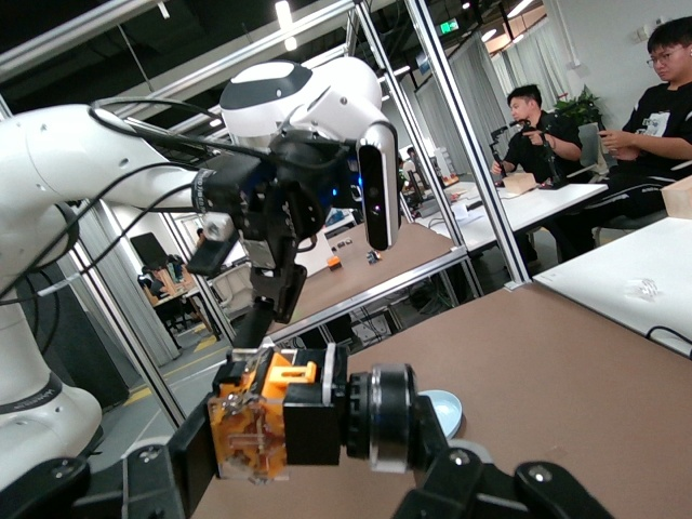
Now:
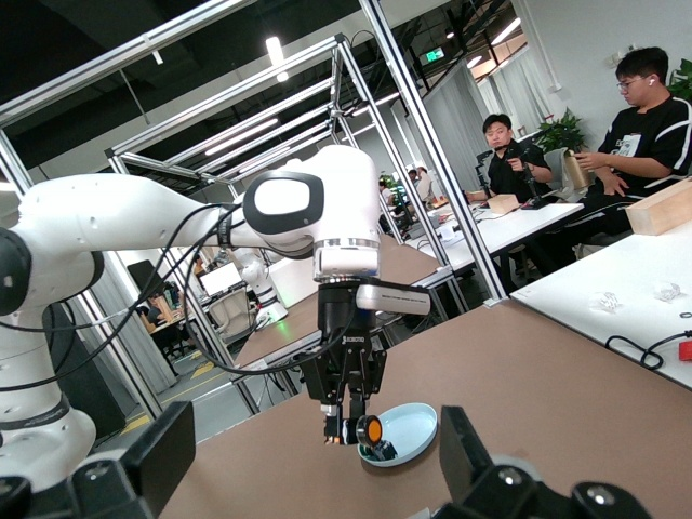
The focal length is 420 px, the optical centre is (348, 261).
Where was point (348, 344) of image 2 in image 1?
moved
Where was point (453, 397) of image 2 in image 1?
[478, 385]
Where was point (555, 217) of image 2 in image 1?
[576, 198]
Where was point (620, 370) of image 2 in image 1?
[665, 363]
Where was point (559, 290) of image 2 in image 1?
[589, 274]
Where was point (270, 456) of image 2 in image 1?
hidden
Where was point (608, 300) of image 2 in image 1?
[645, 286]
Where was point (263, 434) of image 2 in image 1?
hidden
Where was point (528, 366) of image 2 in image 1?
[559, 354]
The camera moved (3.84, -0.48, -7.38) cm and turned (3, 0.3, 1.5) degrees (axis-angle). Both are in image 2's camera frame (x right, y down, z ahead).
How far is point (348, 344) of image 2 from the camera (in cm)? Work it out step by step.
Same point in image 1: it moved, so can't triangulate
Depth by eye ≈ 54.5 cm
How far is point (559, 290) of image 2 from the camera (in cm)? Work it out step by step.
Same point in image 1: (589, 274)
Lens distortion: small
With the camera's turn undone = (589, 274) rotated by (-3, -0.3, -1.5) degrees = (587, 290)
Parallax in x = 587 − 559 = 28 px
Pixels from centre = 587 − 348 = 239 px
Depth = (focal length × move right − pixels from centre × move ahead) ÷ parallax = (420 × 3.84 − 239 × (-7.38)) ÷ 28 = (1612.8 − (-1763.82)) ÷ 28 = 3376.62 ÷ 28 = 120.6 cm
